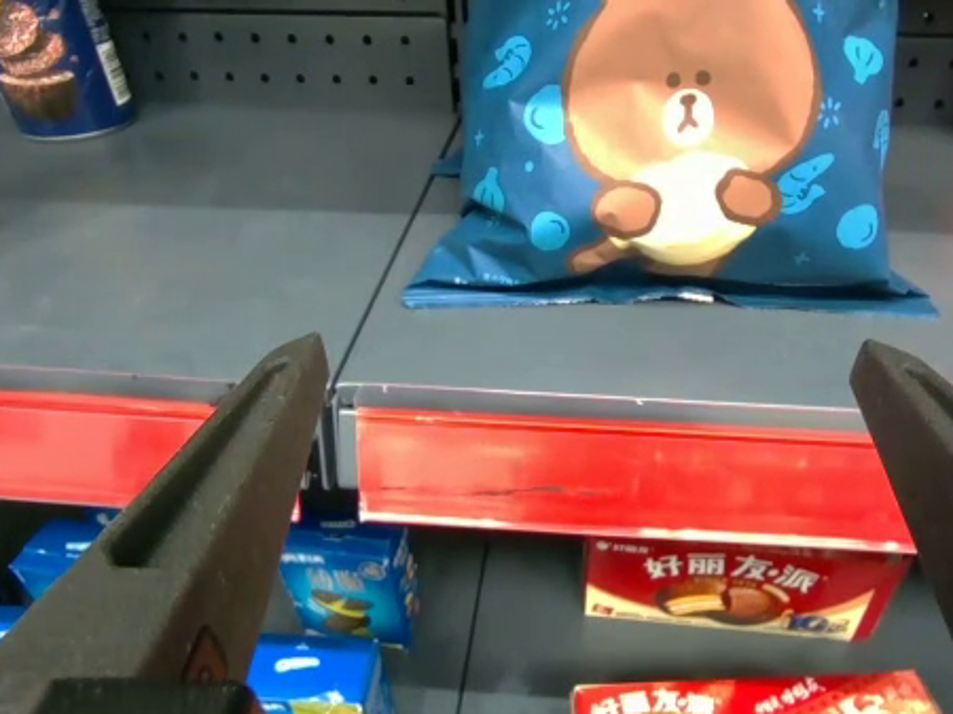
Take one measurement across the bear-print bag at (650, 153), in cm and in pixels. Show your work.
Physical span ~ 16.0 cm
Opposite edges: (464, 151), (885, 156)
Span in the image = sqrt((885 - 464)**2 + (156 - 151)**2) = 421 px
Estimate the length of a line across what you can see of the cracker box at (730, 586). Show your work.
Physical span ~ 24.7 cm
Opposite edges: (587, 576), (891, 599)
Span in the image = sqrt((891 - 587)**2 + (599 - 576)**2) = 305 px
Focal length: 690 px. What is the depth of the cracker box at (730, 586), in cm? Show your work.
Distance = focal length * physical span / span in the image = 690 * 24.7 / 305 = 55.9 cm
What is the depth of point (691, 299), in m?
0.289
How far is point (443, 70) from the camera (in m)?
0.453
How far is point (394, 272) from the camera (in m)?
0.304
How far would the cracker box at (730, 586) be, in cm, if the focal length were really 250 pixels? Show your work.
Distance = focal length * physical span / span in the image = 250 * 24.7 / 305 = 20.2 cm
